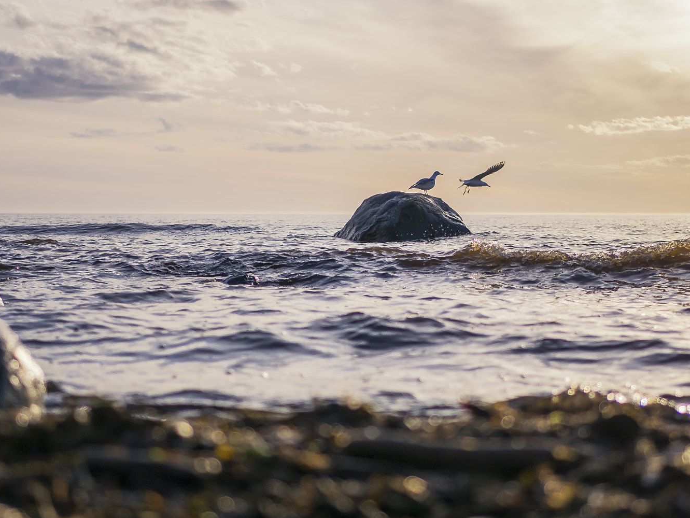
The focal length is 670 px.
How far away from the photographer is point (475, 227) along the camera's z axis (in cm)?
3318

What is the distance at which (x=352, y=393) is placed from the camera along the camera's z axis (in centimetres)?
469

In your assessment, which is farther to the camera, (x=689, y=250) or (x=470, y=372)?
(x=689, y=250)

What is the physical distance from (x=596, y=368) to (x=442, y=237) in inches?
637

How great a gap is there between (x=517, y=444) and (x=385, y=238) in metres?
17.5

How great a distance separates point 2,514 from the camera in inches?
90.2

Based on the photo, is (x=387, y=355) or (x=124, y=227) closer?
(x=387, y=355)

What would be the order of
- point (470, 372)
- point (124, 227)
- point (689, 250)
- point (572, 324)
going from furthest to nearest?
point (124, 227), point (689, 250), point (572, 324), point (470, 372)

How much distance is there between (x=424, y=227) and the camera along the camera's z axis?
21.0 meters

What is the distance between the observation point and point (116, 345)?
6.48 metres

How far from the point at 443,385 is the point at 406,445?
2.03m

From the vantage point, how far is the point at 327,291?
1046 cm

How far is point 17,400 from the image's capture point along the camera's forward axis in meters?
4.22

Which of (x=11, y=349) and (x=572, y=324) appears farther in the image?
(x=572, y=324)

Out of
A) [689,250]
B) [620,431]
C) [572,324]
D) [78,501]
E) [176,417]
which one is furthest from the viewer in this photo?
[689,250]

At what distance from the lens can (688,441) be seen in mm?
3311

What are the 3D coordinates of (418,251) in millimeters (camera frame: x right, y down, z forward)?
(1848, -182, 16681)

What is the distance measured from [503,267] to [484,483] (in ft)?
38.1

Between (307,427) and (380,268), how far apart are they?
33.0 ft

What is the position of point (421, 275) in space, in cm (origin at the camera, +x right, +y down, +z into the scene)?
(147, 31, 1279)

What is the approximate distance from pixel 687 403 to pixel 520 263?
9.99 m

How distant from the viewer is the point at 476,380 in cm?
507

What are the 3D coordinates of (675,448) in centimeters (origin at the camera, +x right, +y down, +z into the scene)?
(155, 89, 311)
